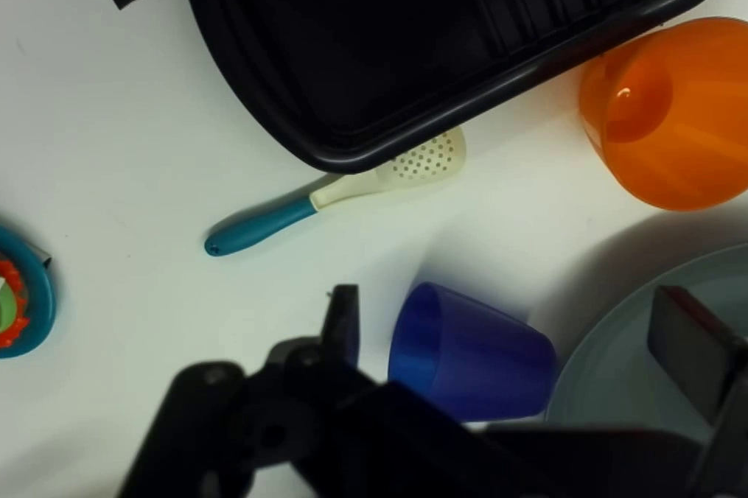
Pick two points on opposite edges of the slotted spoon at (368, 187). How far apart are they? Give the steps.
Actual size ≈ 15.9 cm
Opposite edges: (213, 255), (465, 146)
Size in pixels = sqrt((465 - 213)^2 + (255 - 146)^2) = 275 px
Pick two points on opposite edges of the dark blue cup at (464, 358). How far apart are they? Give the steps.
Actual size ≈ 9.7 cm
Opposite edges: (396, 326), (549, 399)
Size in pixels = sqrt((549 - 396)^2 + (399 - 326)^2) = 170 px
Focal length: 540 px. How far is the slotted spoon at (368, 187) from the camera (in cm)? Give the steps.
Depth = focal length * actual size / size in pixels = 540 * 15.9 / 275 = 31.2 cm
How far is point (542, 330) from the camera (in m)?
0.348
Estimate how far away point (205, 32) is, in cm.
25.9
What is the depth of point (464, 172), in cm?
30.9
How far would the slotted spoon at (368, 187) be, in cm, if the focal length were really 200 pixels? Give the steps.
Depth = focal length * actual size / size in pixels = 200 * 15.9 / 275 = 11.6 cm
